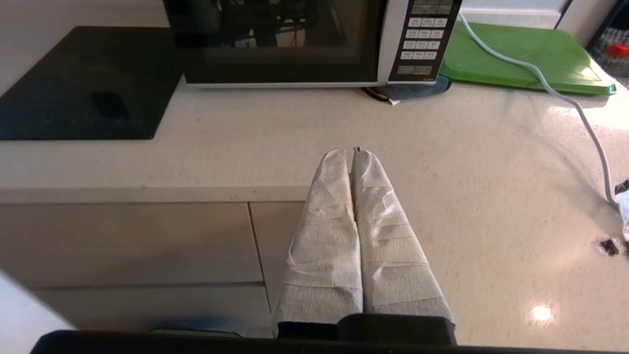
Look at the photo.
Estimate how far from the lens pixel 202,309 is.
846 millimeters.

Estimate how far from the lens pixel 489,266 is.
416 millimeters.

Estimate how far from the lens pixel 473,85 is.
706 millimeters.

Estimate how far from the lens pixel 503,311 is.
378 millimeters.

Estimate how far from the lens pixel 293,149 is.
543 millimeters.

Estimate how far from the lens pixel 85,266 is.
633 millimeters.

